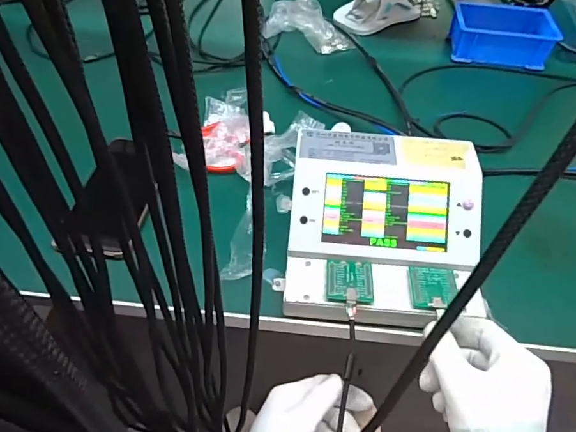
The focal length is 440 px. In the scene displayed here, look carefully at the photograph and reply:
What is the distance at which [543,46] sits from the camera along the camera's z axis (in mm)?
645

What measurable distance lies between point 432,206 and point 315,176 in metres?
0.109

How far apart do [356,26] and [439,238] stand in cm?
47.4

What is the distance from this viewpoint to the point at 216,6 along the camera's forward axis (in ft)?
2.487

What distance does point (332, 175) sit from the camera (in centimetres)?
40.1

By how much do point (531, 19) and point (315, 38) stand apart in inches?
13.74

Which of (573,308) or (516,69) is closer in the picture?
(573,308)

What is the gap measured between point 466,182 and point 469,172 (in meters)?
0.010

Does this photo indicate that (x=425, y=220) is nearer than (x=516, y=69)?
Yes

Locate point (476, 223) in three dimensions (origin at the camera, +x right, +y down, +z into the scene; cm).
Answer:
(16.7, 0.7, 39.1)

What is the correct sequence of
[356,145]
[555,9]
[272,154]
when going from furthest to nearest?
[555,9]
[272,154]
[356,145]

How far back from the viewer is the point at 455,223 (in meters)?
0.394

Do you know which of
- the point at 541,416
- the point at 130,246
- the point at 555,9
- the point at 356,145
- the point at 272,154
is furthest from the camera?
the point at 555,9

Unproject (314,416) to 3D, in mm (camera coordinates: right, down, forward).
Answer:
(21, 162, 355)

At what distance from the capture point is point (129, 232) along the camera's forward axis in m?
0.372

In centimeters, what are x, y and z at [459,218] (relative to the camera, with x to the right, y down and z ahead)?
(15.3, 0.2, 39.4)

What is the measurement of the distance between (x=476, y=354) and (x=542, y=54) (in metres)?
0.518

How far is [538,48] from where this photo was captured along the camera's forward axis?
0.648 m

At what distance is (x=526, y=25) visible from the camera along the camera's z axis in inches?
27.87

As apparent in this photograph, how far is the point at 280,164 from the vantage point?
48.7 centimetres

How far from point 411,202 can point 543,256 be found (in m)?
0.164

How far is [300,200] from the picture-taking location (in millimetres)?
397

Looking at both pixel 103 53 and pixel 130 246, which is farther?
pixel 103 53
